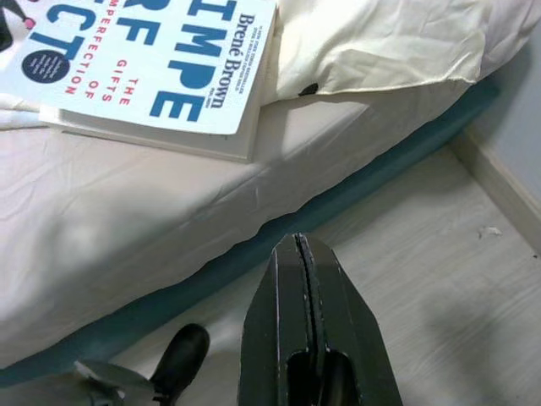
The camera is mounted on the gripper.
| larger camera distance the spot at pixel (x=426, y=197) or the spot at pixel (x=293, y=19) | the spot at pixel (x=426, y=197) |
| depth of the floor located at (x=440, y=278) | 68cm |
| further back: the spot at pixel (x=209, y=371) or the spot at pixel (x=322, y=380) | the spot at pixel (x=209, y=371) |
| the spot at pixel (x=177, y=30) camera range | 31cm |
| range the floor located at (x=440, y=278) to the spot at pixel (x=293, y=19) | 57cm |
